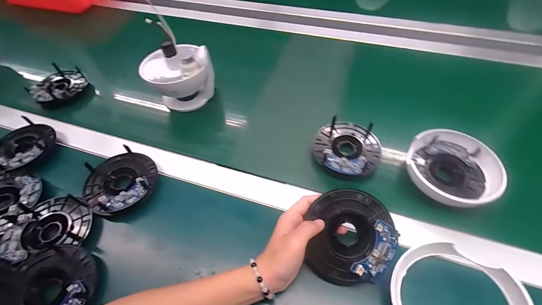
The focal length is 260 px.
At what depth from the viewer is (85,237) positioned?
35.2 cm

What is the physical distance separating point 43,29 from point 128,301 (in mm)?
918

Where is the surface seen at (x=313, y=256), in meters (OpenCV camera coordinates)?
(0.050, 0.122, 0.309)

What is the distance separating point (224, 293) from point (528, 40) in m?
0.815

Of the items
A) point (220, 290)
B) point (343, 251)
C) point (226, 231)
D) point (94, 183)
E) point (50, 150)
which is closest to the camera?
point (220, 290)

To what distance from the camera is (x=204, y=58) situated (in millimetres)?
453

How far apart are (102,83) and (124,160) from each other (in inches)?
35.08

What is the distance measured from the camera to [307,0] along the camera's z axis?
108.7 cm

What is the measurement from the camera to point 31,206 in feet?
1.220

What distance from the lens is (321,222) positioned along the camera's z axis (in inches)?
11.98

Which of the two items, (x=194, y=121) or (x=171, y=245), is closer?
(x=171, y=245)

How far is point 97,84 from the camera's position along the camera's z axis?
3.520 feet

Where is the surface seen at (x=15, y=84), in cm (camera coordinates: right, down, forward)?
(-63.8, -17.0, 65.8)

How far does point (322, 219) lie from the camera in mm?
311

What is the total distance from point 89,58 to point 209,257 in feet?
3.372

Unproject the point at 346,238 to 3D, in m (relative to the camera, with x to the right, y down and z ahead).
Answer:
(0.091, 0.104, 0.317)

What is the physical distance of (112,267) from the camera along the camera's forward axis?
34.9 centimetres

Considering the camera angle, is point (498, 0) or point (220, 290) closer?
point (220, 290)

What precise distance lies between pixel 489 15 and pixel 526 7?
3.45 inches

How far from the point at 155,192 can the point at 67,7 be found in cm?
65.5

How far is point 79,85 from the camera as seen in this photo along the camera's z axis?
0.536m

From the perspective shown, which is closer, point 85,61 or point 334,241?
point 334,241

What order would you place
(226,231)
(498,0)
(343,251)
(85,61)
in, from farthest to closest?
1. (85,61)
2. (498,0)
3. (226,231)
4. (343,251)
